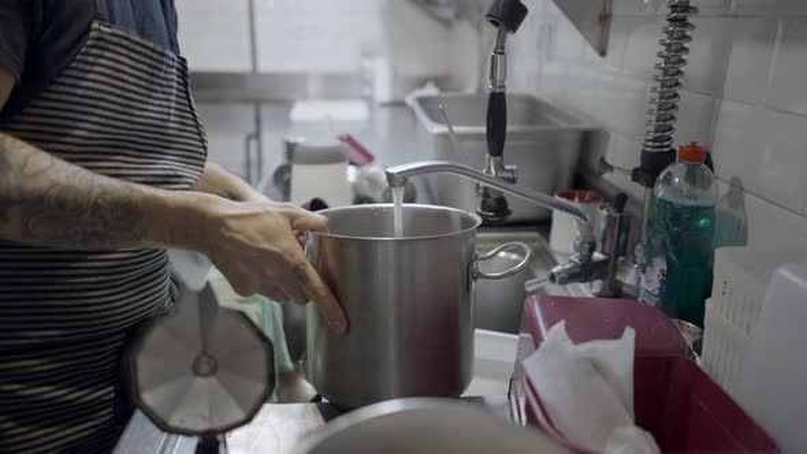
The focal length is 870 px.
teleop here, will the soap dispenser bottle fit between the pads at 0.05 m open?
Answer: No
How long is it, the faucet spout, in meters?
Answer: ~0.28 m
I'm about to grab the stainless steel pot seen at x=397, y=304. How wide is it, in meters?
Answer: ~0.24 m
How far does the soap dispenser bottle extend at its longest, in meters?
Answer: ~0.25 m
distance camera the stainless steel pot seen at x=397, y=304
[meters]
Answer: ~0.98 m
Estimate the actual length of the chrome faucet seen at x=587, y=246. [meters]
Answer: ~0.42 m
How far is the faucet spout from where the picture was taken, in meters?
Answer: ~1.22 m
